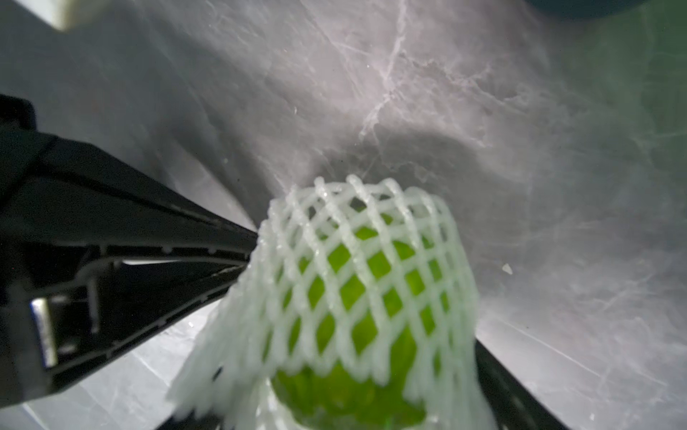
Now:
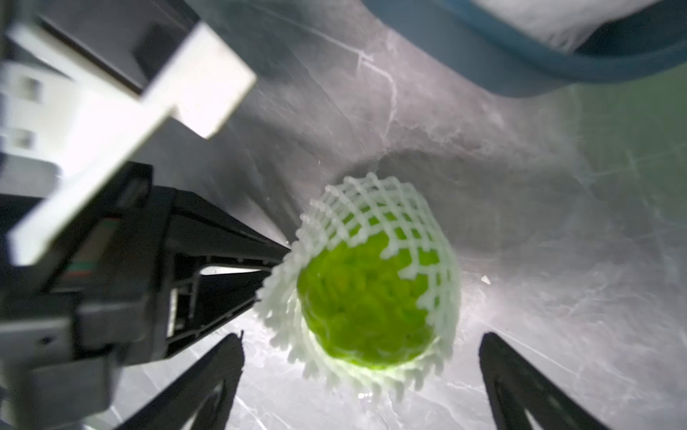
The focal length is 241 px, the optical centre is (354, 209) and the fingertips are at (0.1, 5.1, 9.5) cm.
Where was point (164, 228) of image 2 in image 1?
[5, 198]
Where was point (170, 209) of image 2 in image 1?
[29, 167]
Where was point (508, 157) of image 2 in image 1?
[551, 110]
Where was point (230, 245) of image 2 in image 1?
[146, 228]
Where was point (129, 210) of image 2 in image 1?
out of view
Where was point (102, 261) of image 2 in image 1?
out of view
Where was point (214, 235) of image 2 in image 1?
[114, 212]
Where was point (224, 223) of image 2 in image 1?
[143, 192]
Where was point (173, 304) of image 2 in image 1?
[44, 322]
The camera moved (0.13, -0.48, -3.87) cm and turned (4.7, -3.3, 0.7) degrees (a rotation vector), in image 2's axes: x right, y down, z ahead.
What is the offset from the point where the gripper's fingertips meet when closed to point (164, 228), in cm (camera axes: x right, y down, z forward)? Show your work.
Same point in image 1: (5, 198)
Lens distortion: small
Without the rotation = (5, 198) rotated by (-4.7, 3.3, -0.7) degrees = (45, 222)
Parallax in x = 45 - 164 = -119 px
Pixels from centre = 45 - 354 = -309 px
Depth = (focal length * move right - pixels from centre * move ahead) / parallax = (241 * 0.13 - (-309) * (-3.87)) / (-119) = (31.33 - 1195.83) / (-119) = -1164.5 / (-119) = 9.8 cm
Right of the camera = (x - centre x) * depth / focal length = (164 - 354) * 9.8 / 241 = -7.7 cm
Down from the camera = (y - centre y) * depth / focal length = (228 - 209) * 9.8 / 241 = 0.8 cm
From the fingertips = (right, down, depth) - fingertips = (-7.7, 0.8, 9.8) - (0.1, 5.1, 9.5) = (-7.8, -4.3, 0.3) cm
Would the fingertips close on that exact spot? no
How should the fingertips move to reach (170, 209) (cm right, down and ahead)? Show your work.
Same point in image 1: (29, 167)
Lens distortion: small
Without the rotation = (29, 167) rotated by (-4.7, 3.3, -0.7) degrees = (68, 193)
Parallax in x = 68 - 170 = -102 px
Pixels from centre = 68 - 354 = -286 px
Depth = (focal length * move right - pixels from centre * move ahead) / parallax = (241 * 0.13 - (-286) * (-3.87)) / (-102) = (31.33 - 1106.82) / (-102) = -1075.49 / (-102) = 10.5 cm
Right of the camera = (x - centre x) * depth / focal length = (170 - 354) * 10.5 / 241 = -8.0 cm
Down from the camera = (y - centre y) * depth / focal length = (209 - 209) * 10.5 / 241 = 0.0 cm
From the fingertips = (right, down, depth) - fingertips = (-8.0, 0.0, 10.5) - (0.1, 5.1, 9.5) = (-8.1, -5.1, 1.0) cm
Would the fingertips close on that exact spot? no
